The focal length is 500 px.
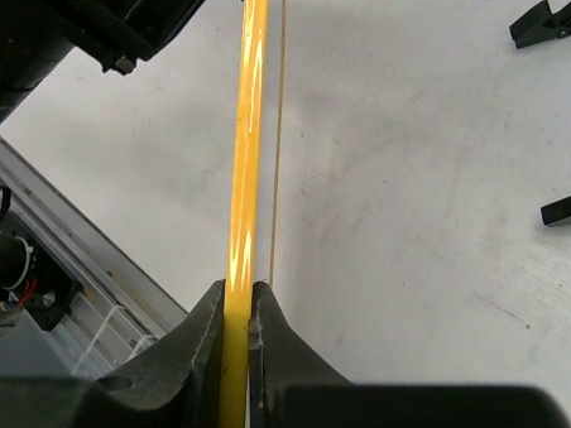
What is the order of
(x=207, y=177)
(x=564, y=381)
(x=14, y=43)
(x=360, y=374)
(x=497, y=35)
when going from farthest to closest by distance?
(x=207, y=177)
(x=497, y=35)
(x=360, y=374)
(x=564, y=381)
(x=14, y=43)

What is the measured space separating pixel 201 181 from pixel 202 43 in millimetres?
171

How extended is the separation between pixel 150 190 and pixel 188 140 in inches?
2.70

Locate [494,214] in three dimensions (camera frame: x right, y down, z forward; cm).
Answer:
(15.4, 0.0, 37.2)

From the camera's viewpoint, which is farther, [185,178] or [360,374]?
[185,178]

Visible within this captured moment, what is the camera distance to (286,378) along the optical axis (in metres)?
0.079

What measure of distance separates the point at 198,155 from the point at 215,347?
432mm

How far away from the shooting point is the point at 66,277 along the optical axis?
55.5 centimetres

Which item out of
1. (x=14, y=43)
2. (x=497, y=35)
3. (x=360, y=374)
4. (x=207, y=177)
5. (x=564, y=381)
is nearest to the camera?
(x=14, y=43)

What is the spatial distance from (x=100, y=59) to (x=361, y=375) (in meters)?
0.286

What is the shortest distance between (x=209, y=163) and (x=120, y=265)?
0.491 feet

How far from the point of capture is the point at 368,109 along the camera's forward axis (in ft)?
1.464

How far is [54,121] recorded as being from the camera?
2.177 ft

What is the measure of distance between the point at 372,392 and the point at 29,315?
2.031 feet

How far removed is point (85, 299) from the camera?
0.543 metres

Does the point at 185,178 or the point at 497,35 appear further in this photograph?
the point at 185,178

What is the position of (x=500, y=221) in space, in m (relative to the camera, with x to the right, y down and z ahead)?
(0.157, 0.006, 0.368)

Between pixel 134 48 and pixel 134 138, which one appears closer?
pixel 134 48

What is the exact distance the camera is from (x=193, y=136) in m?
0.534

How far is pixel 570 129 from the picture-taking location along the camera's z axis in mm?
365

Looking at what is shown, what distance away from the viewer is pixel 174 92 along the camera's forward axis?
0.568 metres

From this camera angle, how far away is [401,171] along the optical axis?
41.5cm

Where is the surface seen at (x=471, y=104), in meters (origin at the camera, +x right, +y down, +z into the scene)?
(0.148, -0.087, 0.404)
